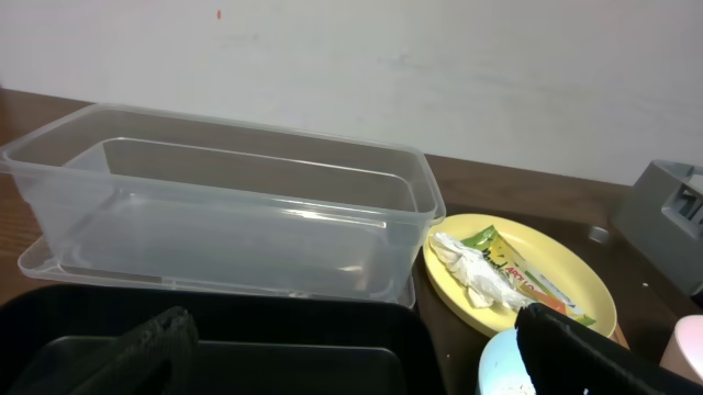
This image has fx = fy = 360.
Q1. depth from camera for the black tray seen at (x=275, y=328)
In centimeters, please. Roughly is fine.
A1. 26 cm

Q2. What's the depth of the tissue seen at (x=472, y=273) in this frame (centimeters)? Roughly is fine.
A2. 33 cm

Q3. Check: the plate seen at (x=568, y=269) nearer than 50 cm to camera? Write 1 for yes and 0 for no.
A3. 1

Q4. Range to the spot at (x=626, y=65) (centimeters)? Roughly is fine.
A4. 54 cm

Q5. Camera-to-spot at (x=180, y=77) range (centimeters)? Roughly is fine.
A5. 56 cm

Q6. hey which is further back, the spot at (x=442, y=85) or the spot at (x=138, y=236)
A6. the spot at (x=442, y=85)

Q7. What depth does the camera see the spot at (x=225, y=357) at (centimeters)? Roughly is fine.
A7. 25 cm

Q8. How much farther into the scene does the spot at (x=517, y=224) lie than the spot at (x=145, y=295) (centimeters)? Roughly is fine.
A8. 18 cm

